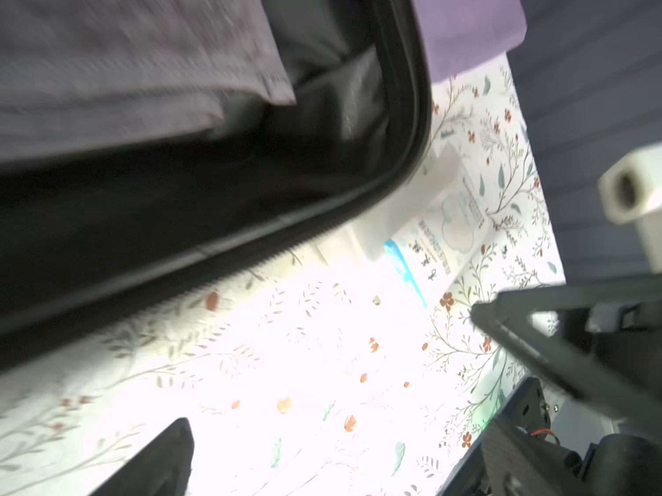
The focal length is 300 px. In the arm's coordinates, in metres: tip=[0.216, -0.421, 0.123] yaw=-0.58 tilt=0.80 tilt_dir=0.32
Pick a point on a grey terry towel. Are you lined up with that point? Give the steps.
Grey terry towel: pixel (43, 78)
Where the gripper would land if lowered vertically: (240, 372)
Gap right in the image ≈ -0.087 m
Gap up in the image ≈ 0.108 m
Image right, in the arm's axes = (cos(yaw), sin(yaw)) = (cos(-0.58), sin(-0.58)) = (0.836, -0.548)
Image up, in the arm's axes = (-sin(yaw), cos(yaw)) = (0.548, 0.836)
Move = gap right × image right + gap up × image up = -0.087 × (0.836, -0.548) + 0.108 × (0.548, 0.836) = (-0.014, 0.138) m
Goal = tip + move = (0.216, -0.421) + (-0.014, 0.138) = (0.202, -0.283) m
Distance to move = √((-0.014)² + 0.138²) = 0.139 m
Lined up (within 0.02 m)? 0.139 ≥ 0.02, so no
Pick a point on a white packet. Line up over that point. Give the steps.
White packet: pixel (430, 249)
Where the gripper would land if lowered vertically: (240, 372)
Gap right in the image ≈ 0.132 m
Gap up in the image ≈ 0.078 m
Image right, in the arm's axes = (cos(yaw), sin(yaw)) = (cos(-0.58), sin(-0.58)) = (0.836, -0.548)
Image up, in the arm's axes = (-sin(yaw), cos(yaw)) = (0.548, 0.836)
Move = gap right × image right + gap up × image up = 0.132 × (0.836, -0.548) + 0.078 × (0.548, 0.836) = (0.153, -0.007) m
Goal = tip + move = (0.216, -0.421) + (0.153, -0.007) = (0.369, -0.428) m
Distance to move = √(0.153² + (-0.007)²) = 0.153 m
Already lined up (within 0.02 m)? 0.153 ≥ 0.02, so no
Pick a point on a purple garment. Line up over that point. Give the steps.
Purple garment: pixel (471, 30)
Where the gripper would land if lowered vertically: (240, 372)
Gap right in the image ≈ 0.224 m
Gap up in the image ≈ 0.314 m
Image right, in the arm's axes = (cos(yaw), sin(yaw)) = (cos(-0.58), sin(-0.58)) = (0.836, -0.548)
Image up, in the arm's axes = (-sin(yaw), cos(yaw)) = (0.548, 0.836)
Move = gap right × image right + gap up × image up = 0.224 × (0.836, -0.548) + 0.314 × (0.548, 0.836) = (0.359, 0.140) m
Goal = tip + move = (0.216, -0.421) + (0.359, 0.140) = (0.575, -0.281) m
Distance to move = √(0.359² + 0.140²) = 0.385 m
Already lined up (within 0.02 m)? 0.385 ≥ 0.02, so no
